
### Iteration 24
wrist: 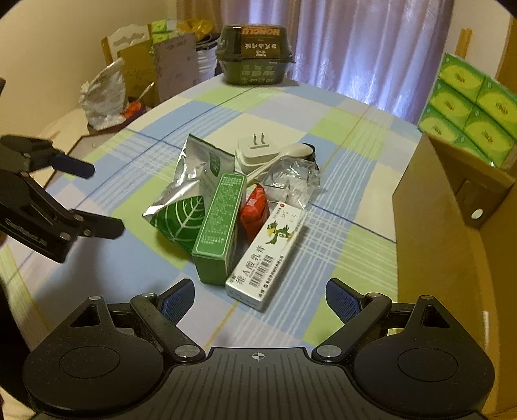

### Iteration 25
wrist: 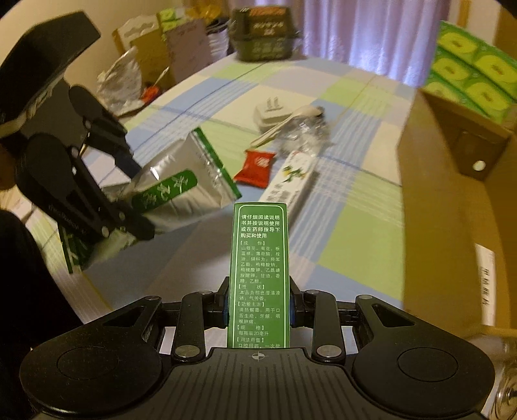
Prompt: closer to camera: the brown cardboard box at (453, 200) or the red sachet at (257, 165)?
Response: brown cardboard box

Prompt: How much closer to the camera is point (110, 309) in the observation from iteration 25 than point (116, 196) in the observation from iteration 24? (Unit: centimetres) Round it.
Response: 9

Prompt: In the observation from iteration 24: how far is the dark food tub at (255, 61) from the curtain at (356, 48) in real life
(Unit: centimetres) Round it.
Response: 101

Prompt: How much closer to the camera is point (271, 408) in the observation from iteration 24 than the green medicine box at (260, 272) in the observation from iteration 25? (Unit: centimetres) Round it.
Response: 7

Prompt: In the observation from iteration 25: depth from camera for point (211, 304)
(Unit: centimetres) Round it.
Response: 10

